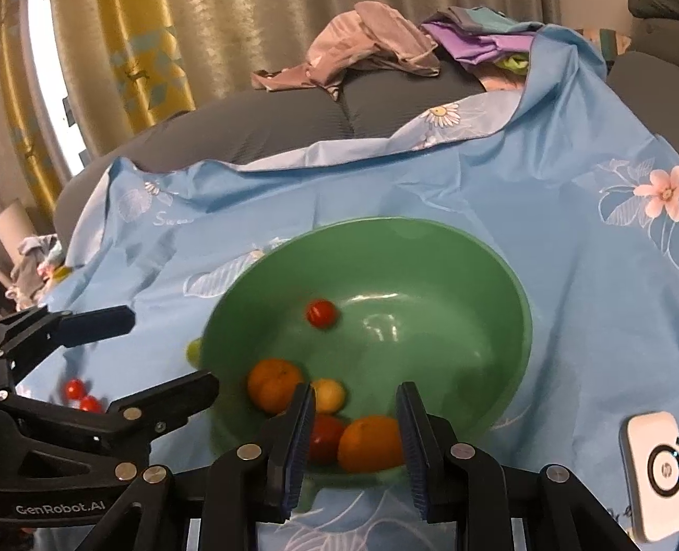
1. Need to know if the spot at pixel column 88, row 356 is further from the camera than the spot at pixel column 440, row 433. Yes or no?
yes
2. Need to know if the spot at pixel column 459, row 378 is further from the camera than the spot at pixel column 588, row 144. Yes or no?
no
3. Need to know if the spot at pixel column 378, row 423 is further from the camera than the spot at pixel column 281, row 81. Yes or no?
no
4. From where this photo was taken, how far away is the spot at pixel column 486, row 121? (in cm)
45.4 centimetres or so.
5. How far from the spot at pixel column 88, row 356 is the spot at pixel column 459, row 378? (in cm)
Close to 44.6 centimetres.
6. I want to know how far the spot at pixel column 378, row 423 is from the spot at pixel column 281, row 81. (in cm)
My estimate is 63.5 centimetres.
